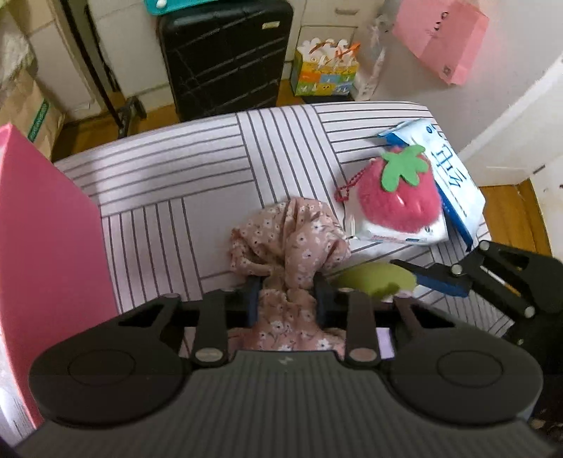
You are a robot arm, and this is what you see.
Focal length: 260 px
What is the depth value of the bunched floral cloth @ (292, 240)?
a) 10 inches
b) 6 inches
=> b
Tell me the distance between the bunched floral cloth @ (292, 240) and the spot at pixel (440, 301).
a) 11 inches
b) 6 inches
=> b
Depth-wise, the striped table @ (169, 183) or the fluffy strawberry plush @ (401, 204): which comes first?
a) the fluffy strawberry plush
b) the striped table
=> a
How far is the spot at pixel (450, 51) away from the fluffy strawberry plush @ (401, 204)?
a) 18 inches
b) 27 inches
c) 12 inches
=> b
distance camera the spot at pixel (204, 24)
a) 18 inches
b) 35 inches
=> a
From where this photo was taken, how far away is the spot at pixel (455, 199)?
a) 1 inch
b) 4 inches
c) 7 inches
d) 2 inches
=> c
